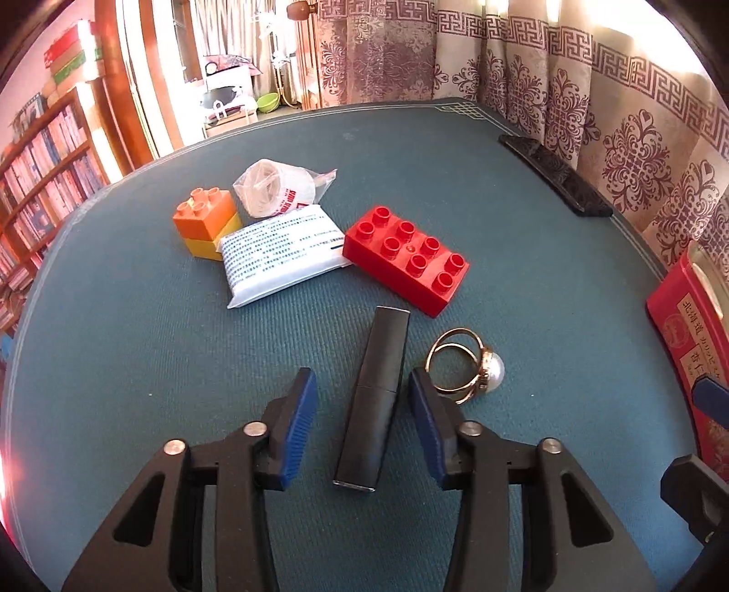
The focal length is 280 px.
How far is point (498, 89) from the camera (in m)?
0.320
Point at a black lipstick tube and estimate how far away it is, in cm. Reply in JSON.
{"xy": [378, 383], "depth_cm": 11.1}
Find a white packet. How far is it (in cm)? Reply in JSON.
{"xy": [274, 253], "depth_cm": 15.1}
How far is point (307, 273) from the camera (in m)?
0.154
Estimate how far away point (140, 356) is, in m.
0.135
